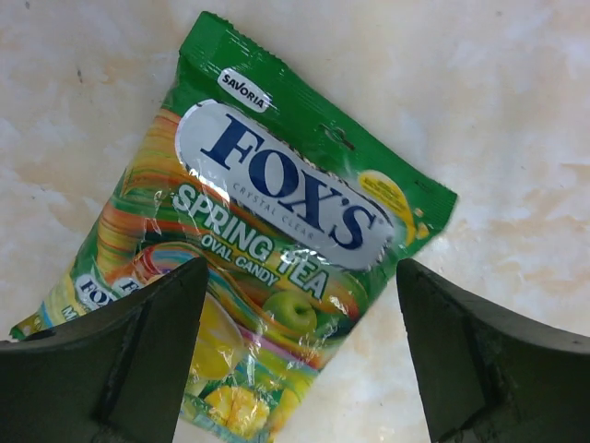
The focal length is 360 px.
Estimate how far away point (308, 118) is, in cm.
15.6
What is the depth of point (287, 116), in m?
0.15
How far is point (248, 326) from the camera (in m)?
0.15
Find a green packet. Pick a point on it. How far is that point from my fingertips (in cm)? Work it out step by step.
Where the fingertips would meet: at (302, 268), depth ≈ 14.9 cm
Green packet: at (277, 244), depth ≈ 14.9 cm
Forward = object depth − fingertip depth = 14.9 − 14.9 = 0.0 cm
Right of the fingertips ≈ -1.0 cm
Down from the fingertips ≈ -1.0 cm
Straight-line distance = √(forward² + right² + down²) = √(0.0² + (-1.0)² + (-1.0)²) = 1.4 cm
